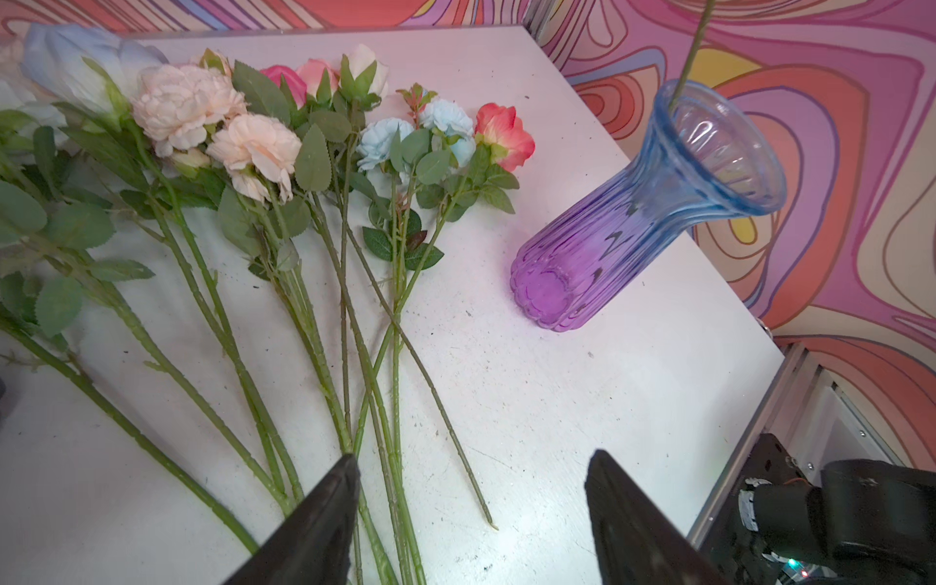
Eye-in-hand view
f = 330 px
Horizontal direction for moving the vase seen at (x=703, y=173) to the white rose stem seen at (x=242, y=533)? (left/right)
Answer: Left.
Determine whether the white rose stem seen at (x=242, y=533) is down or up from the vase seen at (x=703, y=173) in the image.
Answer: Down.
